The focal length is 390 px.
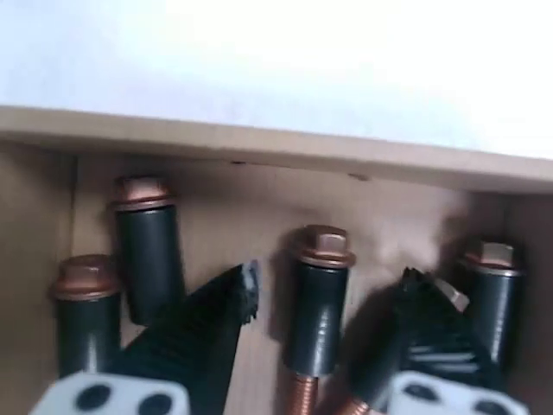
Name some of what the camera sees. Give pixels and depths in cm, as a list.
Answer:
- cardboard box (260, 145): 7.8 cm

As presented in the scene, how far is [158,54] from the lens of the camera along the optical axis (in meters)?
0.13

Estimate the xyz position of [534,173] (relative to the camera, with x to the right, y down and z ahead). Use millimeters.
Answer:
(52, -7, 81)

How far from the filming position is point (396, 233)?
139 mm

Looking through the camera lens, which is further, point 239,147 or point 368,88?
point 368,88

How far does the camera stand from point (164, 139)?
0.253 ft

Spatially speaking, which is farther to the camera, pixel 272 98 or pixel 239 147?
pixel 272 98

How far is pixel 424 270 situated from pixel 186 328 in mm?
87

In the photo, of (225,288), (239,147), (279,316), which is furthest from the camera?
(279,316)

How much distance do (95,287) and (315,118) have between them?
3.49 inches

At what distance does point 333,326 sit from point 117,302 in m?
0.07

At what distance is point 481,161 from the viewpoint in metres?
0.08

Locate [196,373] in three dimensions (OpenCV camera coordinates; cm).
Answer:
(-1.8, 3.5, 8.3)

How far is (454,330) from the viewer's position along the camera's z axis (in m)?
0.10

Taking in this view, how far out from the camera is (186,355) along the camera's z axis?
3.45 inches

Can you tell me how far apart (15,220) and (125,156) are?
0.04 meters

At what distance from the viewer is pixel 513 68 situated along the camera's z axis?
0.14 m

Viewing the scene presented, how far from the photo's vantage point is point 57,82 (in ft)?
0.42
